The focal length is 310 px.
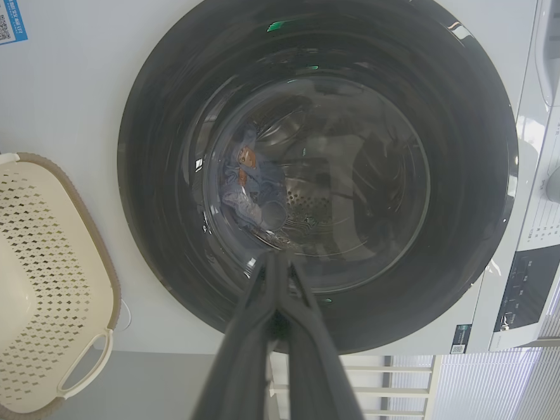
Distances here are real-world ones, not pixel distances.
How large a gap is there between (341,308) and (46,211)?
0.447 m

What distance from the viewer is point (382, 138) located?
0.398m

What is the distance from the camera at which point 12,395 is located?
367 millimetres

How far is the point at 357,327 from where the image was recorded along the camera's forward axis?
1.473ft

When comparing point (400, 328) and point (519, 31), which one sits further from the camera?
point (400, 328)

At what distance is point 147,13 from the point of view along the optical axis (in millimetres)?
358

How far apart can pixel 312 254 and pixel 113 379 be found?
0.561 m

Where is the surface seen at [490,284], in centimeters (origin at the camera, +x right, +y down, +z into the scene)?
(31.4, 11.1, 44.6)

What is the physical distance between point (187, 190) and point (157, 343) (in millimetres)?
325

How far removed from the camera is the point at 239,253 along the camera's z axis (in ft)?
1.593

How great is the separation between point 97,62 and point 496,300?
0.644 metres

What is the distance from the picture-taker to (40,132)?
1.390ft

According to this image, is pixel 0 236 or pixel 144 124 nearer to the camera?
pixel 144 124

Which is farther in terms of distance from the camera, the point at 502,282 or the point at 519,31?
the point at 502,282

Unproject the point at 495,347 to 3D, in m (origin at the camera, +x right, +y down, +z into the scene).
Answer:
(0.359, 0.229, 0.489)

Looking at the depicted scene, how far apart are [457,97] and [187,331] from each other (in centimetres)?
53.2

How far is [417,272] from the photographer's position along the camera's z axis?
0.418 metres

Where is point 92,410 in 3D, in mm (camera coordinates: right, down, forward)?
(-381, 408, 604)

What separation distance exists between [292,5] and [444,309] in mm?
418

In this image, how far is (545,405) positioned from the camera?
78.4 centimetres

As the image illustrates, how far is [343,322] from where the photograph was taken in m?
0.453
